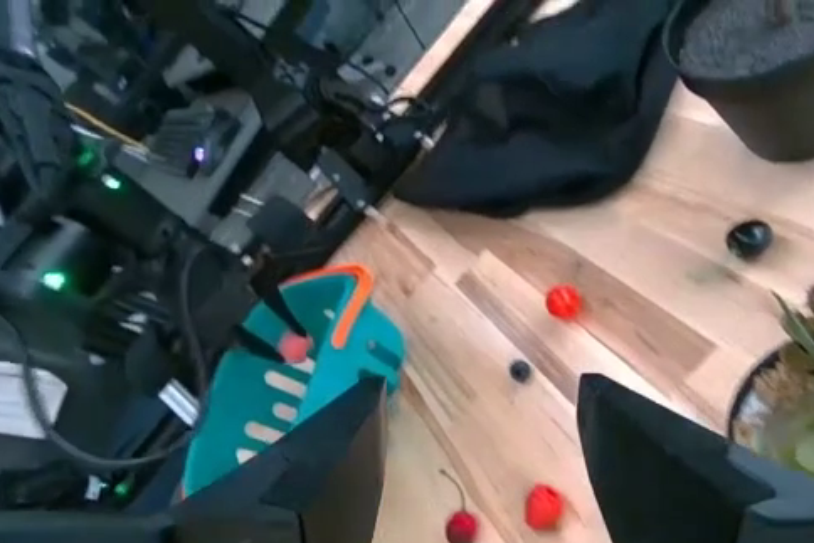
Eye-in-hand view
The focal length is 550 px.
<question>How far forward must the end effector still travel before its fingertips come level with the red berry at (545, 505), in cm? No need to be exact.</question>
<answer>around 17 centimeters</answer>
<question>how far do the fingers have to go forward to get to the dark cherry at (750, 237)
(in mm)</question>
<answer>around 224 millimeters</answer>
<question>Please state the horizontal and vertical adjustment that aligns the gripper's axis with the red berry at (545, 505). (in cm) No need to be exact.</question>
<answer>right 5 centimeters, down 18 centimeters</answer>
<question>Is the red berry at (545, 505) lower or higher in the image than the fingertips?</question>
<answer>lower</answer>
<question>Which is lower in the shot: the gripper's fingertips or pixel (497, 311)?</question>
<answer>the gripper's fingertips</answer>
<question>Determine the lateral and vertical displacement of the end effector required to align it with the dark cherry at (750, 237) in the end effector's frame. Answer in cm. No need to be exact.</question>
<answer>right 18 centimeters, down 2 centimeters</answer>
